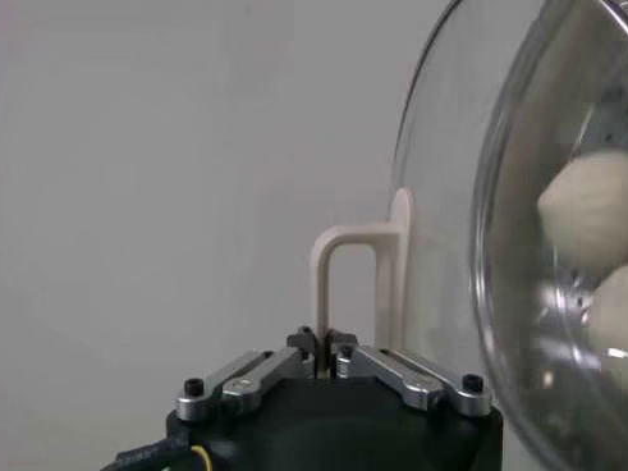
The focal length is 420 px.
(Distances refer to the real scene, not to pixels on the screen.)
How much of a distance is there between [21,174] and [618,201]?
60.8 cm

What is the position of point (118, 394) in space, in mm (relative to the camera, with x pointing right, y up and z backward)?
(-258, -209, -538)

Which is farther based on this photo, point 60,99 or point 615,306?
point 60,99

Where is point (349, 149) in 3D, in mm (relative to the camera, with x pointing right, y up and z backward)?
(43, 105, -517)

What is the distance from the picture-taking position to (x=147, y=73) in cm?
49.9

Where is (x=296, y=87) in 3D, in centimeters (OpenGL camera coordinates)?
(-2.2, 17.7, -50.7)

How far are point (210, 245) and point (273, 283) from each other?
92mm

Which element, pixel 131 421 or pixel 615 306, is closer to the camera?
pixel 615 306

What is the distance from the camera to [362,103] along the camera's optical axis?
513mm

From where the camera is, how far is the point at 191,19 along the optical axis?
0.493m

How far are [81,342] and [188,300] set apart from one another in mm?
154

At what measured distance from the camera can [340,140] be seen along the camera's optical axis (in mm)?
516

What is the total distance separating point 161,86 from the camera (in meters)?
0.501

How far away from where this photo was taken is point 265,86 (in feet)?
1.655

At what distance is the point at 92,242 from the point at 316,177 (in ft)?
0.962

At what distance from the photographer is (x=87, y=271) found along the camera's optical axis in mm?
521

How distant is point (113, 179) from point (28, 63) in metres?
0.171

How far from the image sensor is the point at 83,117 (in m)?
0.503

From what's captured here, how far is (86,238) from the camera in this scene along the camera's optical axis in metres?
0.517

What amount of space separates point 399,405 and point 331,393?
0.084ft

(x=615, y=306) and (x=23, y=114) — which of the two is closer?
(x=615, y=306)
